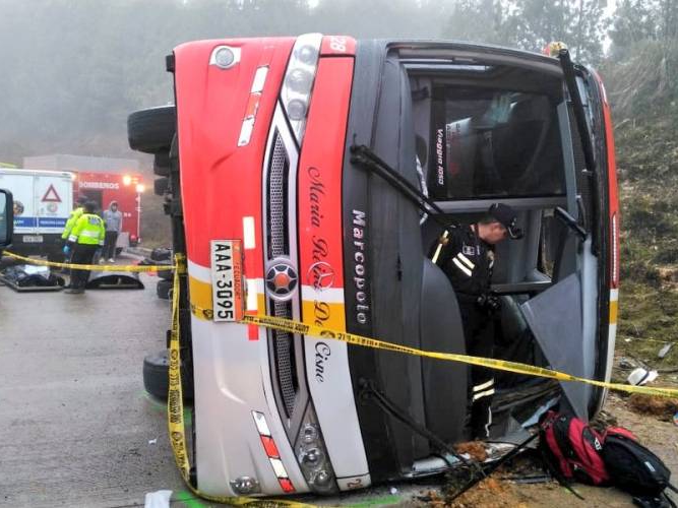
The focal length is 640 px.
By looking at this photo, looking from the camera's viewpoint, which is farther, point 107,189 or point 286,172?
point 107,189

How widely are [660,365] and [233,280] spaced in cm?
497

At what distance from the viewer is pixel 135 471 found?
3602 mm

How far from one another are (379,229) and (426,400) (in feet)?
2.97

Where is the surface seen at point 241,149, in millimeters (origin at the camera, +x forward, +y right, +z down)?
(2748, -421, -449)

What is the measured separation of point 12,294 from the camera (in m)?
10.9

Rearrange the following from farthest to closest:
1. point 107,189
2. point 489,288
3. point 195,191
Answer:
point 107,189 → point 489,288 → point 195,191

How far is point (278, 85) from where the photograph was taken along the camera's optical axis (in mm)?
2804

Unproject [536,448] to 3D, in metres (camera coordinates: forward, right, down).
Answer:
(3.65, 1.12, 1.11)

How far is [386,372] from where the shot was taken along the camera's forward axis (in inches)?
114

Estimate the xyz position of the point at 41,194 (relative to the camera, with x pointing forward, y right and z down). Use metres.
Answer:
(15.53, -7.28, -1.45)

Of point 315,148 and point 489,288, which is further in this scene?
point 489,288

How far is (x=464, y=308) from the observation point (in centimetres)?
368

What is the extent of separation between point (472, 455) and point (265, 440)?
3.72ft

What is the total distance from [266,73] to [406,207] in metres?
0.86

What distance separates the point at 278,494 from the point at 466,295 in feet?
4.91

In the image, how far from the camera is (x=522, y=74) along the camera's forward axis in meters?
3.46

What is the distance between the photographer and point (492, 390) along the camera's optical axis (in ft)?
12.2

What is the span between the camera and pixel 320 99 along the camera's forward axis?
9.24 ft

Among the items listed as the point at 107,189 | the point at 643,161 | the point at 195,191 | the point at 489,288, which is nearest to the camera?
the point at 195,191

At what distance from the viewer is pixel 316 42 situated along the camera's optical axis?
2.90m

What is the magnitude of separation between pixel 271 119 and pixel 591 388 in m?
2.31
